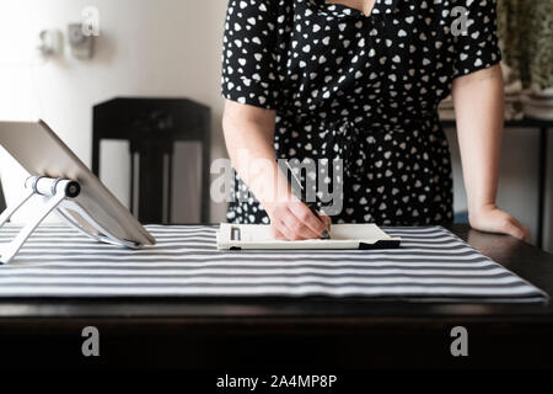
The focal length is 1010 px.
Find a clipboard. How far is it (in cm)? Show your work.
Location: (334, 240)
Endpoints: (216, 238), (398, 238)
Size in the image = 398 - 216 = 182 px
Real size ≈ 29.8 cm
Distance = focal length · real size / size in the image = 1010 · 29.8 / 182 = 165.4 cm
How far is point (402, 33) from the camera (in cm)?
193.9
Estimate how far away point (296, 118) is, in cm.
202.0
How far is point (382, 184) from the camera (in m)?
2.008
